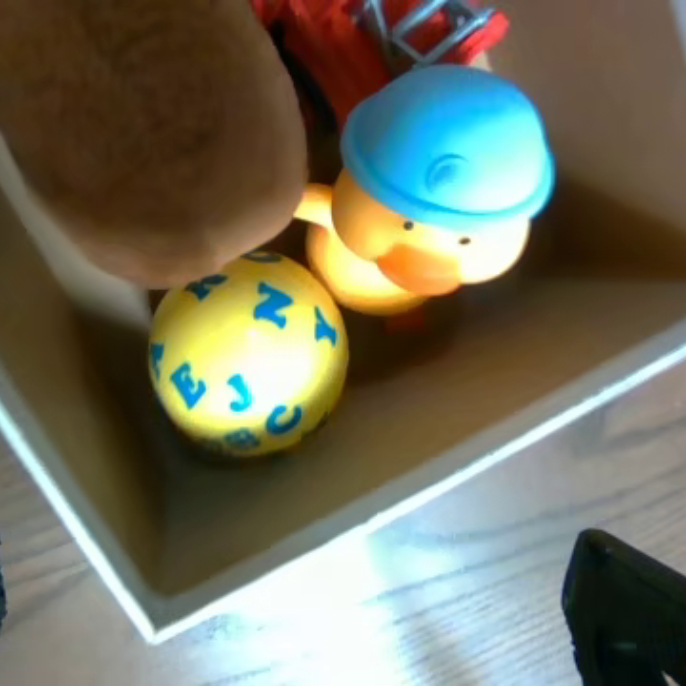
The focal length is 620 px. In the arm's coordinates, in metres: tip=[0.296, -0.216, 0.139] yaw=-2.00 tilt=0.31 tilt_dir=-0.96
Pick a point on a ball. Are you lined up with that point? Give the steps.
Ball: at (246, 343)
Going straight down, the gripper lands at: (223, 405)
Offset right in the picture ≈ 0.007 m
Offset up in the picture ≈ 0.019 m
Picture right, in the arm's axes = (cos(yaw), sin(yaw)) = (cos(-2.00), sin(-2.00)) = (-0.416, -0.909)
Picture up, in the arm's axes = (-sin(yaw), cos(yaw)) = (0.909, -0.416)
Move = offset right * picture right + offset up * picture up = 0.007 * (-0.416, -0.909) + 0.019 * (0.909, -0.416) = (0.014, -0.014) m
Target = tip + move = (0.296, -0.216) + (0.014, -0.014) = (0.310, -0.230) m
Distance to move = sqrt(0.014^2 + (-0.014)^2) = 0.01980 m
Lined up (within 0.02 m)? 0.01980 < 0.02, so yes
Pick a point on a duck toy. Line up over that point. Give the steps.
Duck toy: at (437, 197)
Going straight down, the gripper lands at: (223, 405)
Offset right in the picture ≈ 0.047 m
Offset up in the picture ≈ 0.058 m
Picture right, in the arm's axes = (cos(yaw), sin(yaw)) = (cos(-2.00), sin(-2.00)) = (-0.416, -0.909)
Picture up, in the arm's axes = (-sin(yaw), cos(yaw)) = (0.909, -0.416)
Move = offset right * picture right + offset up * picture up = 0.047 * (-0.416, -0.909) + 0.058 * (0.909, -0.416) = (0.033, -0.067) m
Target = tip + move = (0.296, -0.216) + (0.033, -0.067) = (0.329, -0.283) m
Distance to move = sqrt(0.033^2 + (-0.067)^2) = 0.075 m
Lined up already (within 0.02 m)? 0.075 >= 0.02, so no
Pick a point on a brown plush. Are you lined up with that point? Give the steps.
Brown plush: at (132, 88)
Going straight down, the gripper lands at: (223, 405)
Offset right in the picture ≈ -0.021 m
Offset up in the picture ≈ 0.079 m
Picture right, in the arm's axes = (cos(yaw), sin(yaw)) = (cos(-2.00), sin(-2.00)) = (-0.416, -0.909)
Picture up, in the arm's axes = (-sin(yaw), cos(yaw)) = (0.909, -0.416)
Move = offset right * picture right + offset up * picture up = -0.021 * (-0.416, -0.909) + 0.079 * (0.909, -0.416) = (0.081, -0.014) m
Target = tip + move = (0.296, -0.216) + (0.081, -0.014) = (0.377, -0.230) m
Distance to move = sqrt(0.081^2 + (-0.014)^2) = 0.082 m
Lined up (within 0.02 m)? 0.082 >= 0.02, so no
